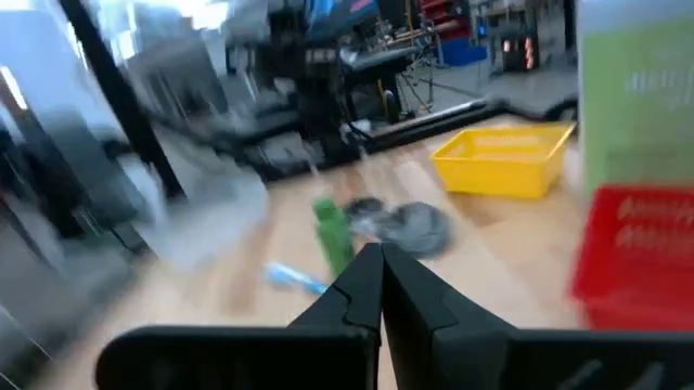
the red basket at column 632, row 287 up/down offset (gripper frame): down 105 mm
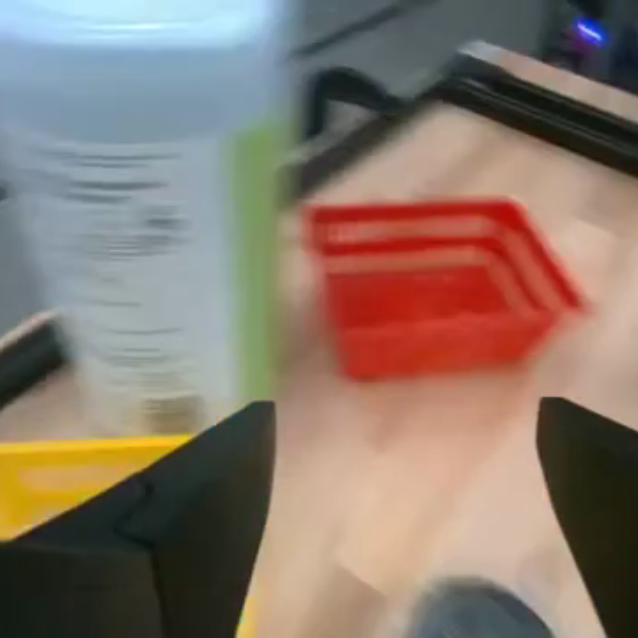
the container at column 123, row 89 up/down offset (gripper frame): up 63 mm
